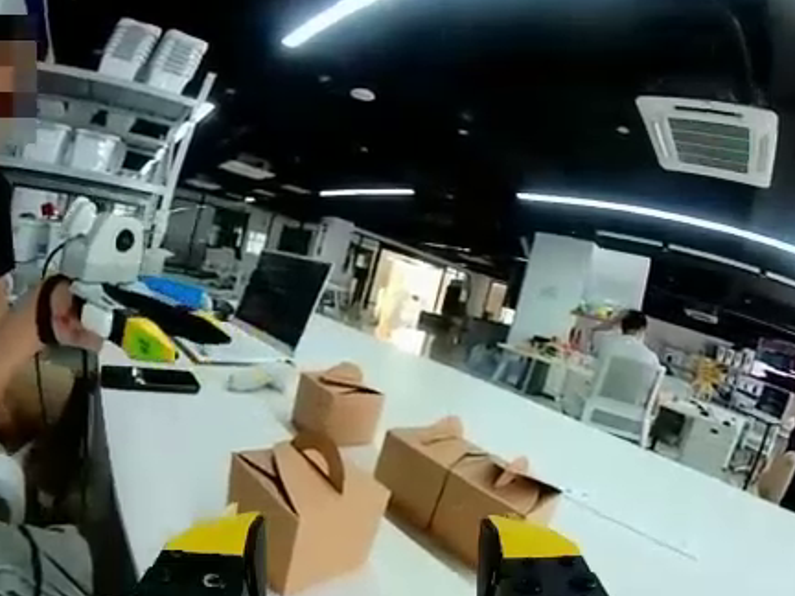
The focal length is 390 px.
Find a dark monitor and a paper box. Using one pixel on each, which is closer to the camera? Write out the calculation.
Dark monitor: at (282, 291), depth ≈ 98.6 cm
Paper box: at (416, 457), depth ≈ 39.9 cm
Comparison: 39.9 < 98.6
Answer: paper box
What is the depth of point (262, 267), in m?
1.092
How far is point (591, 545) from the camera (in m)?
0.386
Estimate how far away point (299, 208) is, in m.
5.300
